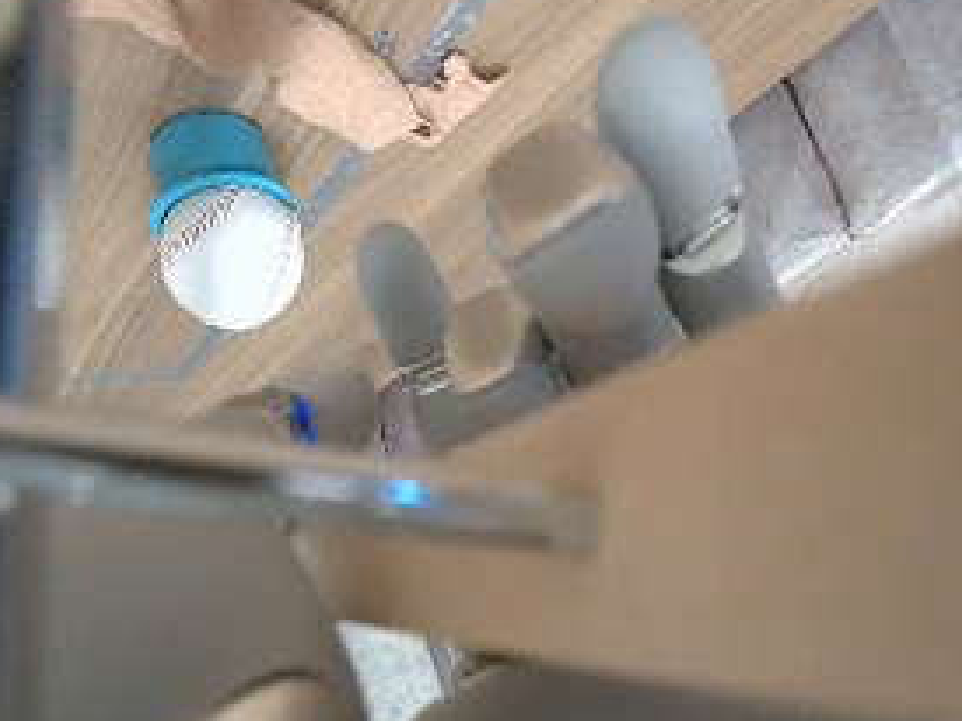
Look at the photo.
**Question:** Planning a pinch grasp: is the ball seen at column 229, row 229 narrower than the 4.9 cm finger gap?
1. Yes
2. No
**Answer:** 2.

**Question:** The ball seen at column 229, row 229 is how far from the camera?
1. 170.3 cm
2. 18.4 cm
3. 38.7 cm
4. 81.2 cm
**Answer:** 3.

